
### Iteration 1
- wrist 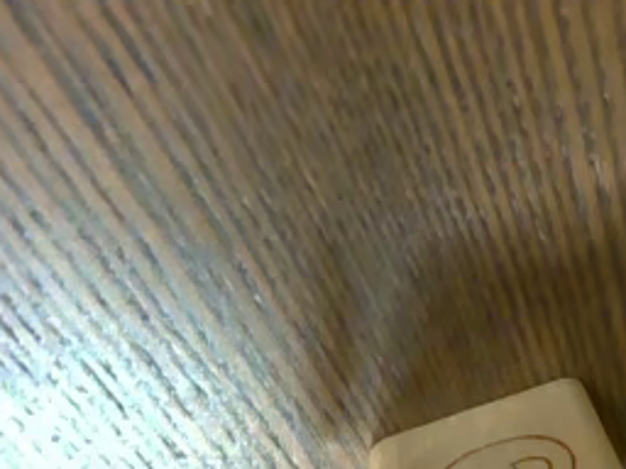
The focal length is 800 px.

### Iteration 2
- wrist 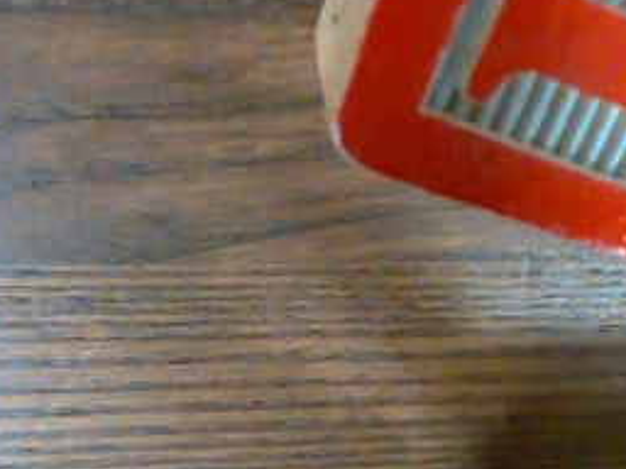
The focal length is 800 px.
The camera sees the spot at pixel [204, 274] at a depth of 79 mm.
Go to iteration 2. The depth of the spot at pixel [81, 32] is 70 mm.
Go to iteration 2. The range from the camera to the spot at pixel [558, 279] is 79 mm.
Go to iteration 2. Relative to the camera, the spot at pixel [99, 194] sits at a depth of 76 mm.
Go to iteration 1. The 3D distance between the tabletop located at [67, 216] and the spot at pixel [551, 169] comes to 50 mm.
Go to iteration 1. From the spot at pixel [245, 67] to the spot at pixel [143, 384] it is 41 mm.
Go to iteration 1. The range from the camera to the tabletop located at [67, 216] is 86 mm.
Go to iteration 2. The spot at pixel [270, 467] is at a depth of 88 mm.
